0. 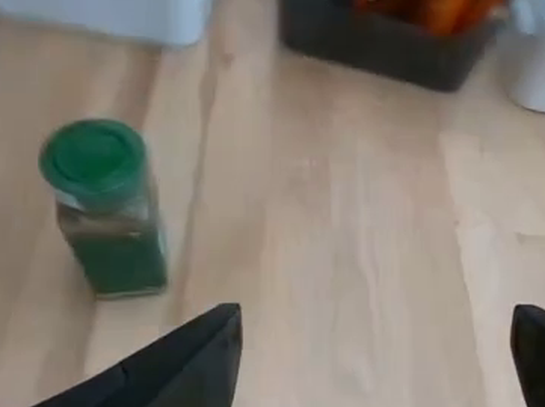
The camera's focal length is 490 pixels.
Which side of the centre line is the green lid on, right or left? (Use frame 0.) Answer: Left
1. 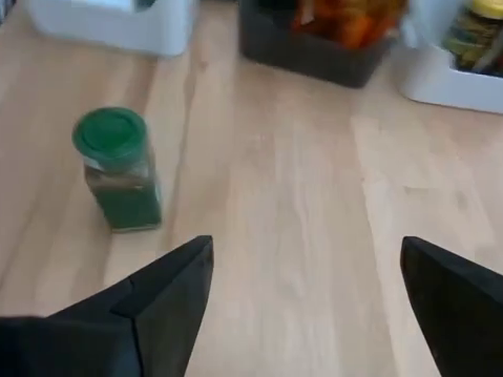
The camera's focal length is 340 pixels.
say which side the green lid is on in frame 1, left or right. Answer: Left
